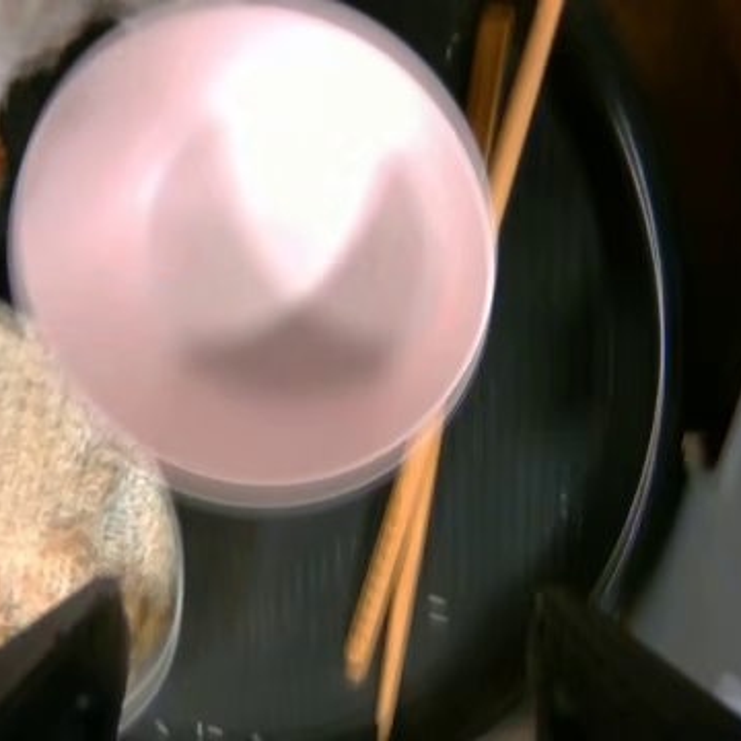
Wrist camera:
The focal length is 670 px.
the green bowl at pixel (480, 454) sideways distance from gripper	Not in frame.
bowl position in the image	(252, 245)
